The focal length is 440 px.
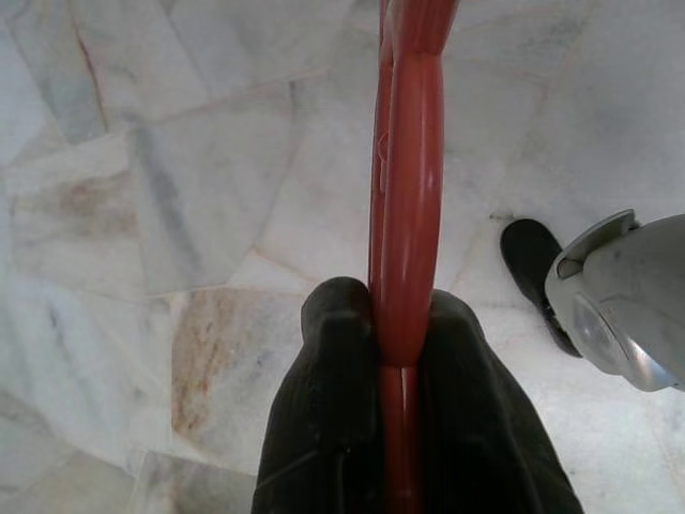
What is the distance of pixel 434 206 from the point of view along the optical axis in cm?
6.7

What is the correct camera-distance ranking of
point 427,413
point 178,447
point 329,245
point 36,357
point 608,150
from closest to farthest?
1. point 427,413
2. point 608,150
3. point 329,245
4. point 178,447
5. point 36,357

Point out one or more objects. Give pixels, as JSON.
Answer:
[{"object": "red hanger", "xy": [408, 203]}]

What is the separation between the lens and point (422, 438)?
2.58 inches

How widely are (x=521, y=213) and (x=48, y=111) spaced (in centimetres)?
96.9

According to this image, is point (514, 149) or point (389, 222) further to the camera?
point (514, 149)

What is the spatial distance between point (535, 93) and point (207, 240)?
581 mm

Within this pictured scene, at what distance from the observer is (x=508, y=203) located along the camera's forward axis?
627 millimetres

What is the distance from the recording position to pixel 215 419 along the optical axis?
0.78 m

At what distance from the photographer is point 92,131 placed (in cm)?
88.8

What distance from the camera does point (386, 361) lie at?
0.235ft

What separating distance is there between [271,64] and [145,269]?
1.458ft

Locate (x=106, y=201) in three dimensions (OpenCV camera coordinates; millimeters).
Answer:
(-482, -113, 870)

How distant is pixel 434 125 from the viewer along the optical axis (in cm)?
6.6

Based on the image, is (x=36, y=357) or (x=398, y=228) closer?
(x=398, y=228)

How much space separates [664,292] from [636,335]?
0.04 metres

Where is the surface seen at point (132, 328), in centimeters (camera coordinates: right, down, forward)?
(-41.4, 13.5, 83.9)

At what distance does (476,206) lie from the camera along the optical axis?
64.0cm
